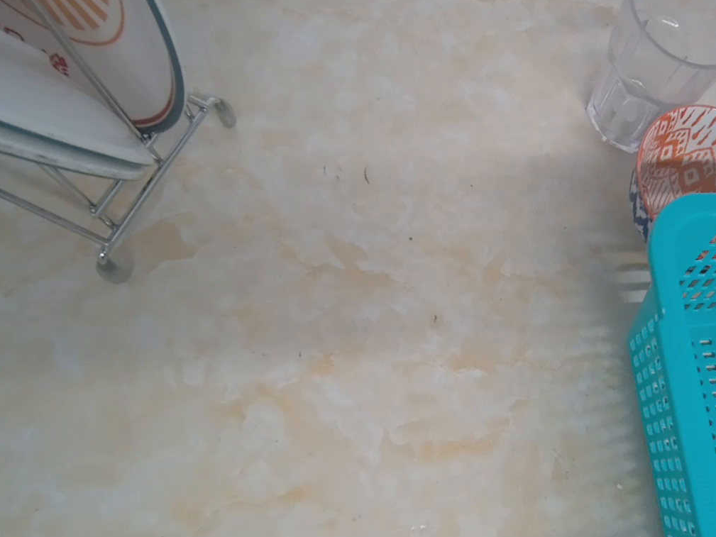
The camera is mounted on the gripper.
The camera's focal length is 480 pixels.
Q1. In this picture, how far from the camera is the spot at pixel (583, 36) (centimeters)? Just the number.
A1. 39.2

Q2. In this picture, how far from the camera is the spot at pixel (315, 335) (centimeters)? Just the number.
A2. 30.5

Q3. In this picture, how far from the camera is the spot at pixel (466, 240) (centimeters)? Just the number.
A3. 32.5

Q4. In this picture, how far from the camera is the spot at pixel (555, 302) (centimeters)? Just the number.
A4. 30.6

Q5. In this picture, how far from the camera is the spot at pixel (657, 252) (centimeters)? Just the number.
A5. 20.8

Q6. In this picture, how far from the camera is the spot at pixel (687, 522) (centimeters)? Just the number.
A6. 19.5

